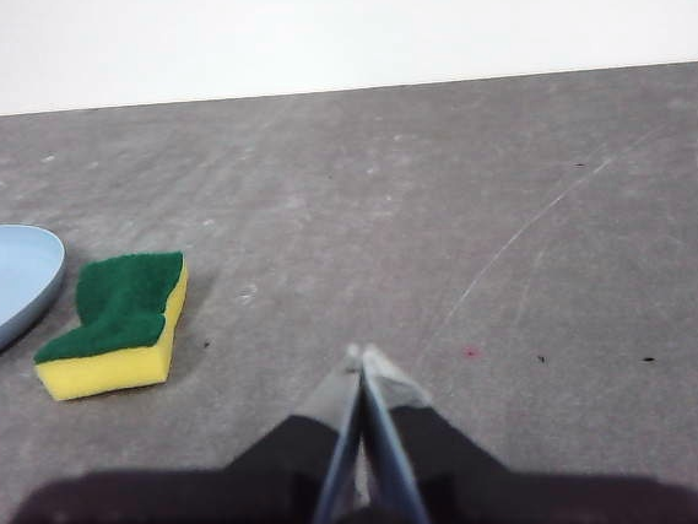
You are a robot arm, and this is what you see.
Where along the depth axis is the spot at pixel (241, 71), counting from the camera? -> The camera is 791 mm from the spot at pixel (241, 71).
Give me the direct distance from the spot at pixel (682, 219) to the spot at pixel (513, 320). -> Around 166 mm.
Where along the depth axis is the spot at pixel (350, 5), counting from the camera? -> Looks like 715 mm.
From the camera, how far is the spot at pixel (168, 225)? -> Its depth is about 488 mm.
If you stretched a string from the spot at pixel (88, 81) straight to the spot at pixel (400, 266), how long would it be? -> approx 679 mm
